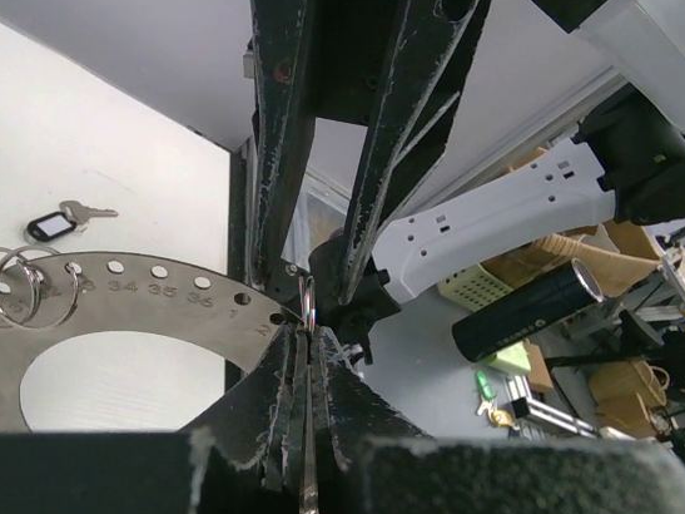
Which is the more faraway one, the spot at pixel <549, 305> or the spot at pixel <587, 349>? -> The spot at pixel <587, 349>.
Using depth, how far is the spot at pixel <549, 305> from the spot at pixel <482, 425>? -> 7.6 inches.
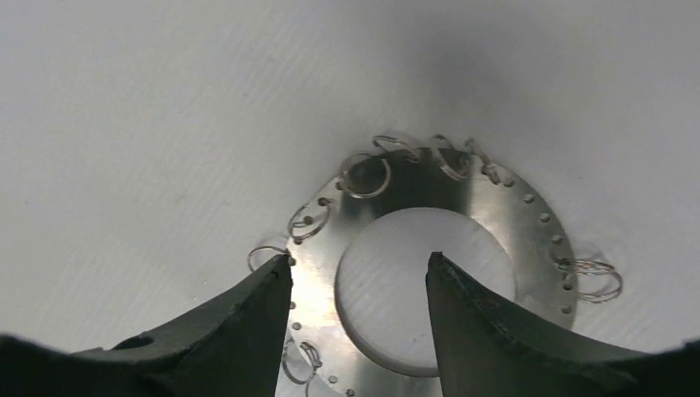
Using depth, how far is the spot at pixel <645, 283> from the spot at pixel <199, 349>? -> 7.7 inches.
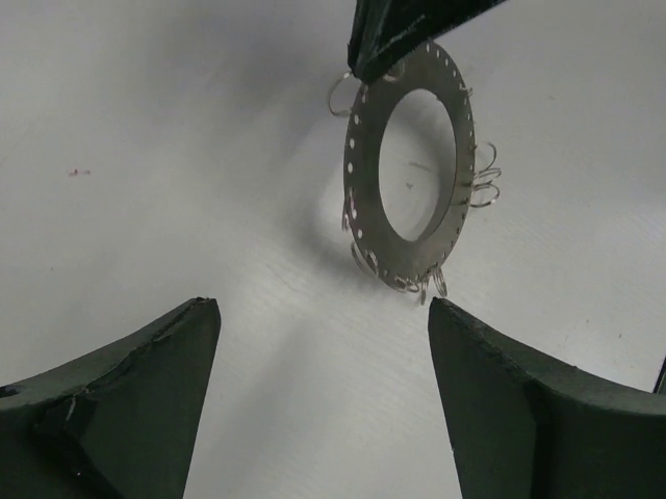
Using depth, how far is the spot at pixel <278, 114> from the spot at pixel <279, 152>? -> 1.0 inches.
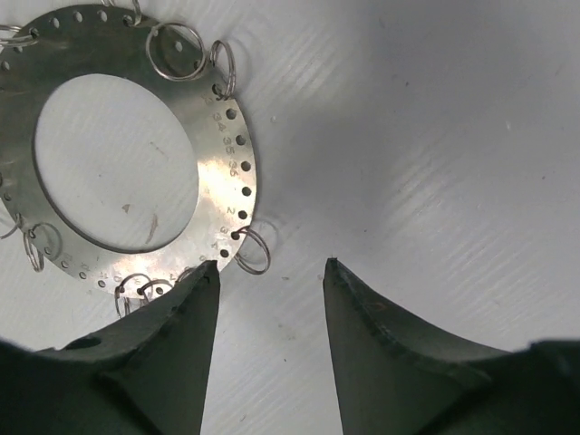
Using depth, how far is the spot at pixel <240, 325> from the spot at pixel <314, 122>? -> 4.4 inches.
